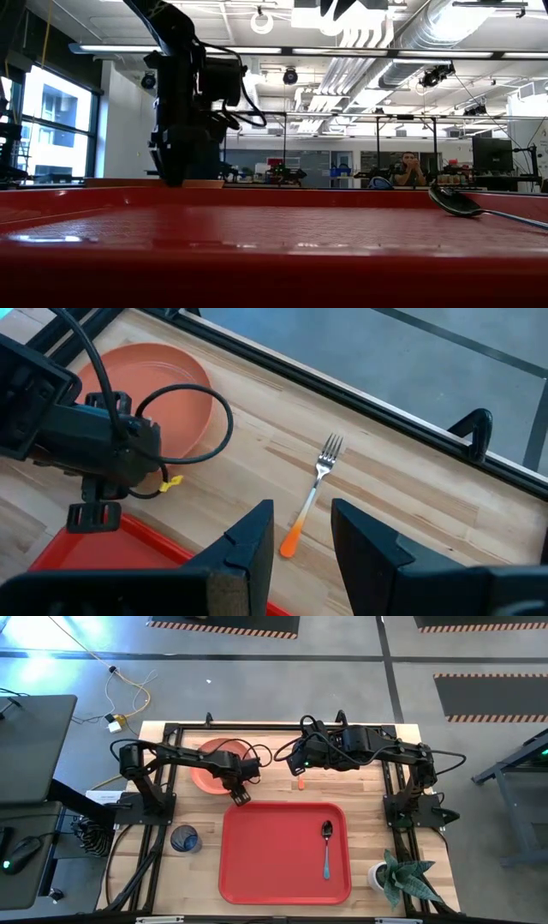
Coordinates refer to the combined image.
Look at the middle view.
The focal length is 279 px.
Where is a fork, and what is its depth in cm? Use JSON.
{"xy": [310, 493], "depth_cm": 43.7}
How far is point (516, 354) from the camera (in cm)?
165.3
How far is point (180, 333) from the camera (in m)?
0.545
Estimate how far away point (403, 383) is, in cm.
156.9
